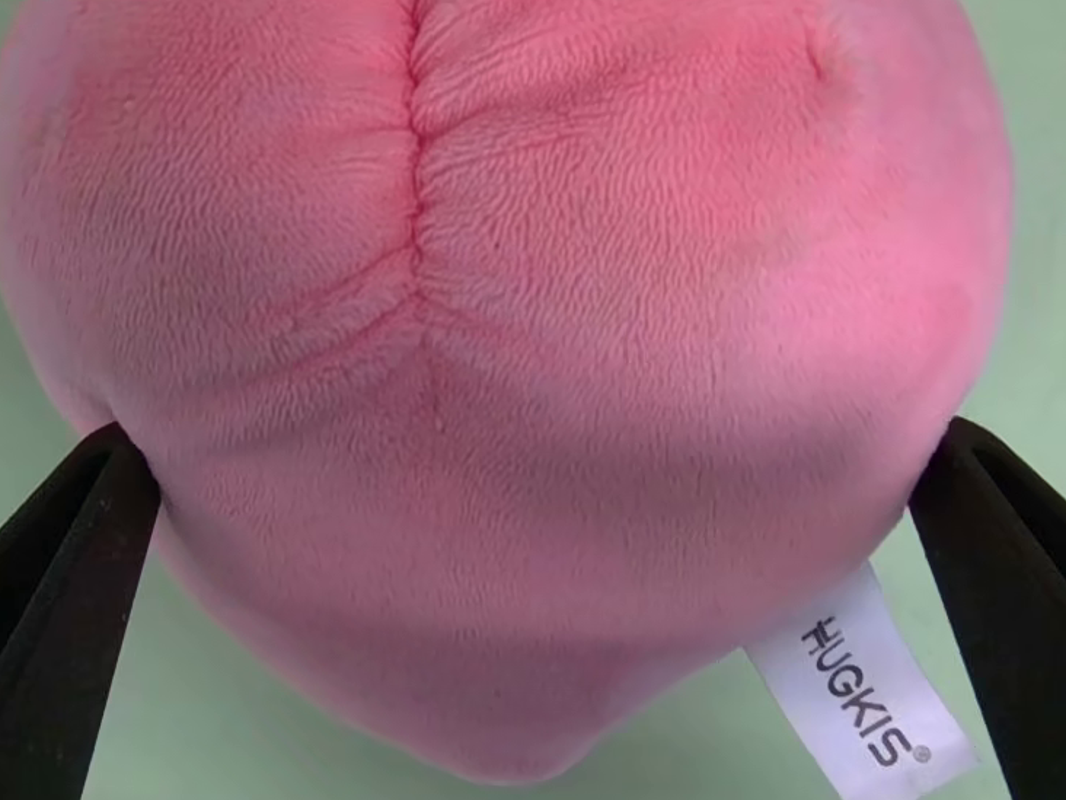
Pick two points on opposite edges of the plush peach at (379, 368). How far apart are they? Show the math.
Actual span: about 9.8 cm
Endpoints: (37, 368), (979, 368)
Span in the image = 979 - 37 = 942 px
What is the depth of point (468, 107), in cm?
8.1
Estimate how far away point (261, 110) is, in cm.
8.1
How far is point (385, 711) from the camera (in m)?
0.12
